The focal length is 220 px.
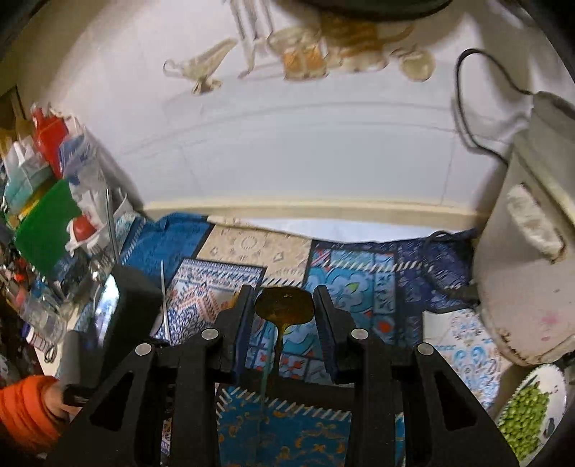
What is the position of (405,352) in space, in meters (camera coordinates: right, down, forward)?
(0.048, 0.044, 0.067)

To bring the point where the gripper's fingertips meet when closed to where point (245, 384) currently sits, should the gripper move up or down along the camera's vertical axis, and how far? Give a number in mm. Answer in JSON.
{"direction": "down", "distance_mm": 141}

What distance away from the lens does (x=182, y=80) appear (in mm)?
252

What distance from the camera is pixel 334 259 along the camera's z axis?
0.325m

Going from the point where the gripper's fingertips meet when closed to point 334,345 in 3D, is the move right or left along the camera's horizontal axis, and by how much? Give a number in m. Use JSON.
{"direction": "right", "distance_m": 0.019}

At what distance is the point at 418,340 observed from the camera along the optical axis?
0.666ft

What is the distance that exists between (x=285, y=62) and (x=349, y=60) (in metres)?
0.080

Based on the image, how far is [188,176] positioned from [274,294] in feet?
1.206

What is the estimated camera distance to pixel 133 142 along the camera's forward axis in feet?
1.194

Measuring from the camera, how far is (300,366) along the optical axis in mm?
228

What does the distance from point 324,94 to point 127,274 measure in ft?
0.937

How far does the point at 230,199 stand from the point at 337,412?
1.278ft

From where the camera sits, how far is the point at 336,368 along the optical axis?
0.216ft

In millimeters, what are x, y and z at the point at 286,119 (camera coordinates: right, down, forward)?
(7, -163, 275)

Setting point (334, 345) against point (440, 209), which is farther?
point (440, 209)

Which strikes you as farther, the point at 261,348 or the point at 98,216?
the point at 98,216

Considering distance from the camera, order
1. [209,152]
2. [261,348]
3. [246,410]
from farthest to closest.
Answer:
[209,152] → [261,348] → [246,410]

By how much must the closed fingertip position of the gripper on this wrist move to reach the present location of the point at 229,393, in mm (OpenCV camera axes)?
(-64, 154, 88)

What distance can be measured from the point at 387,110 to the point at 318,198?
183 mm

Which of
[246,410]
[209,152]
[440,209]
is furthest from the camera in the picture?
[209,152]

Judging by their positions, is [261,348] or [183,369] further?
[261,348]

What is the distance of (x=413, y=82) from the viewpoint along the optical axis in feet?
0.598

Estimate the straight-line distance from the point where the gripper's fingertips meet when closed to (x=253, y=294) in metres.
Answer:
0.023

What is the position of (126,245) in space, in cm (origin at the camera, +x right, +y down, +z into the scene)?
(-38.2, 1.9, 45.0)

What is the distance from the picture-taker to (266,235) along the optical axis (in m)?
0.395

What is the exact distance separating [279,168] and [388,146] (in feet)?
0.559

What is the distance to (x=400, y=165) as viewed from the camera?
0.896 feet
